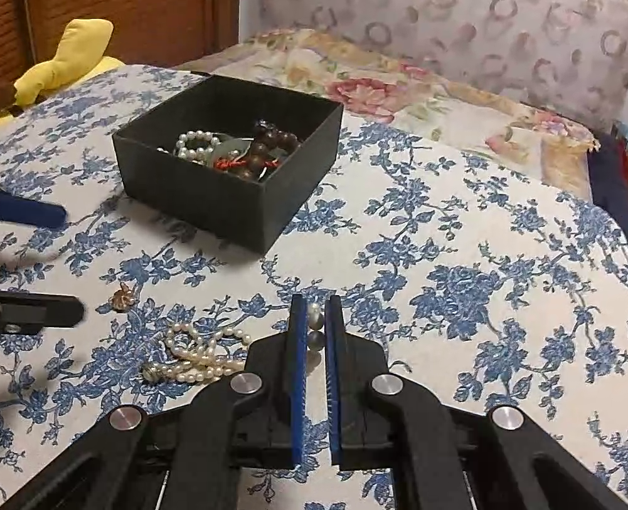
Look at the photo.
what depth is the point at (324, 109) at
Report lengths in cm. Roughly is fine. Just the number.
29
what depth is the point at (478, 453) at
Report lengths in cm. Roughly is fine. Just the number.
7
what depth is the point at (223, 225) at
Report lengths in cm. Roughly is fine. Just the number.
24
